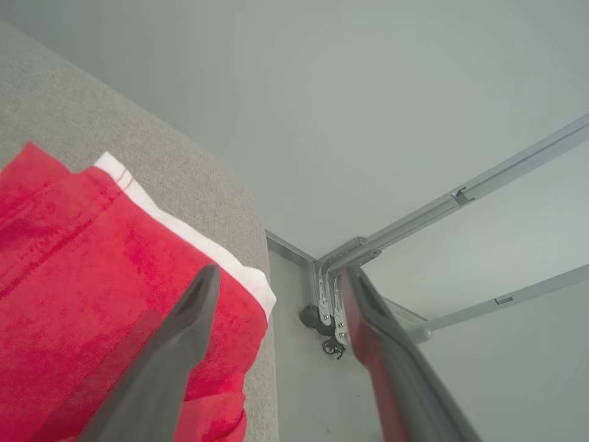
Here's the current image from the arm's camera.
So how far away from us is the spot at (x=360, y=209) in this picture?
0.763 m
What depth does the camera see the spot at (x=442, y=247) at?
0.890 m
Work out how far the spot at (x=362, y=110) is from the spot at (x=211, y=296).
0.561 m
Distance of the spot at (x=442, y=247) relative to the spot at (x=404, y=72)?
0.535 m
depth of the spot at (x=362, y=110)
0.582 m
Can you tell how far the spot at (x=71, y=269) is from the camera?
0.152 m
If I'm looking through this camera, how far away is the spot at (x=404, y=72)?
0.540 m
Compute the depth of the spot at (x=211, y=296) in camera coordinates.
0.088 m
